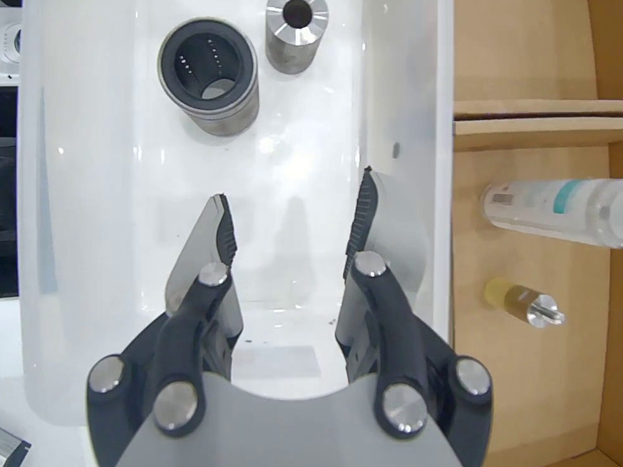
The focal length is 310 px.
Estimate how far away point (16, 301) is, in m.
0.417
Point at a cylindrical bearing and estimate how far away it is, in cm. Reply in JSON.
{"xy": [208, 62], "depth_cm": 18.9}
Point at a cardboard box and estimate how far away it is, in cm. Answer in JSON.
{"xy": [582, 39], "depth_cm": 25.5}
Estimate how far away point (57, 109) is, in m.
0.140
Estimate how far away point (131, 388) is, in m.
0.066
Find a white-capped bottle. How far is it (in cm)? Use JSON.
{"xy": [602, 212], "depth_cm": 15.6}
